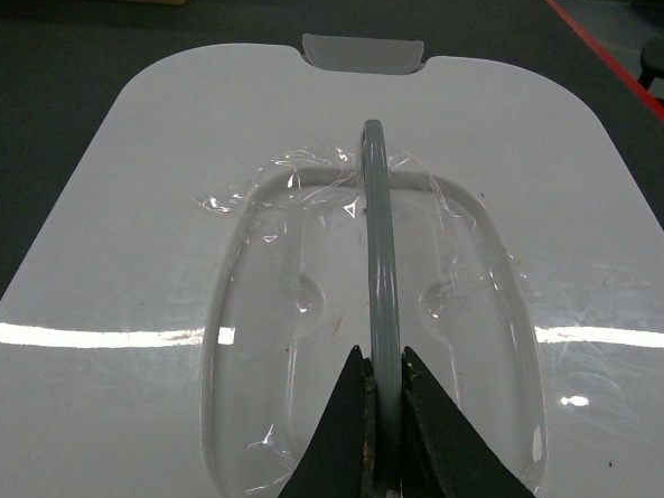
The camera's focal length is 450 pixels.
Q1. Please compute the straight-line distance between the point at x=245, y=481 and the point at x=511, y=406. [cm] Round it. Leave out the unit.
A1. 7

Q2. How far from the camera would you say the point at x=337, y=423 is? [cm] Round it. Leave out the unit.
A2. 7

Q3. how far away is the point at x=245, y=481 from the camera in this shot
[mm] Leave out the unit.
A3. 108

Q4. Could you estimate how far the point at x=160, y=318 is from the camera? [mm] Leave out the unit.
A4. 131

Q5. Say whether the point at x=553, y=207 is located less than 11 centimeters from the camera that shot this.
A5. no

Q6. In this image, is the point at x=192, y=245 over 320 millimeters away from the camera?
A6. no

